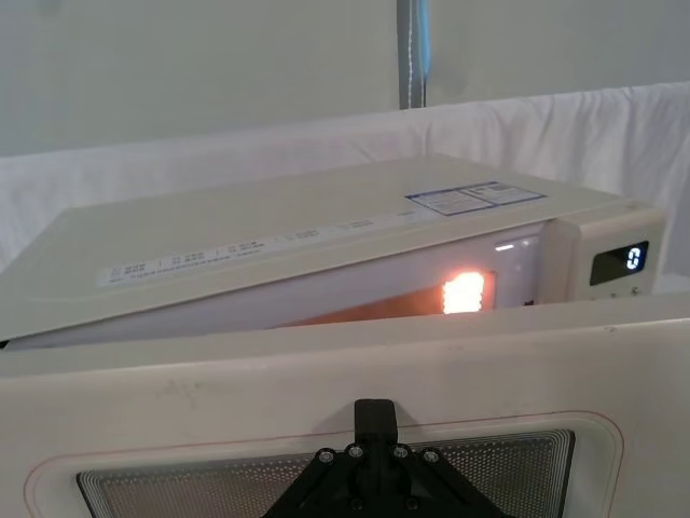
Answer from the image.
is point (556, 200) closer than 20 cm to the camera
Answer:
No.
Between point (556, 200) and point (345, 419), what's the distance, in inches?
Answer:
9.6 in.
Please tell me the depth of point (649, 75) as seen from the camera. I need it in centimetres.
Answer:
90.6 cm.
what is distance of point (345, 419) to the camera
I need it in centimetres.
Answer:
17.6 cm.
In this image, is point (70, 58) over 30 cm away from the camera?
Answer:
Yes.
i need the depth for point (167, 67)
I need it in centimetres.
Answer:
68.4 cm.
